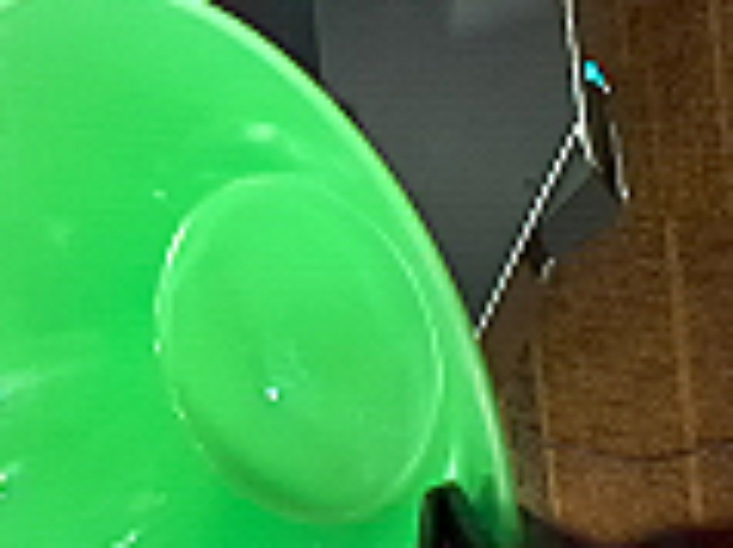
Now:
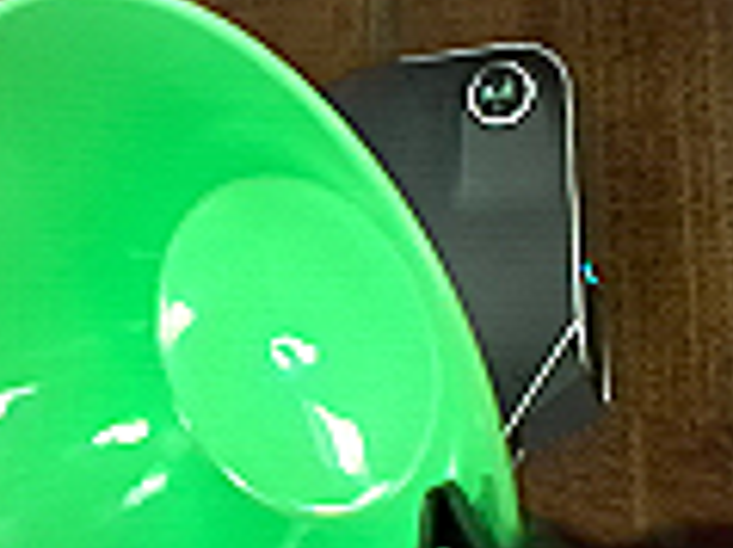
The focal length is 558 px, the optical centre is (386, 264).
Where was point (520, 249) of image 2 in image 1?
[519, 60]
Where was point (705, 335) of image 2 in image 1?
out of view
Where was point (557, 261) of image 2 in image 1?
[556, 65]
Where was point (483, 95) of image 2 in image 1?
out of view
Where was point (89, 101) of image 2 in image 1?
out of view
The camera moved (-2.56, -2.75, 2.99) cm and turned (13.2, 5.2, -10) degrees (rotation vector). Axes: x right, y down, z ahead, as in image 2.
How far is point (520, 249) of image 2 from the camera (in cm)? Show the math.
In image 1: (519, 60)
Lens distortion: small
With the camera's turn undone = (519, 60) rotated by (-13.2, -5.2, 10) degrees = (482, 218)
Disparity in x = 482 - 520 = -38 px
Pixels from centre = 482 - 386 = 96 px
Depth = (focal length · move right - pixels from centre · move ahead) / disparity = (558 · (-2.56) - 96 · 2.99) / (-38) = (-1428.48 - 287.04) / (-38) = -1715.52 / (-38) = 45.1 cm
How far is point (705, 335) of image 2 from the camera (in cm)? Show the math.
In image 1: out of view, so can't triangulate
Estimated depth ≈ 64.9 cm
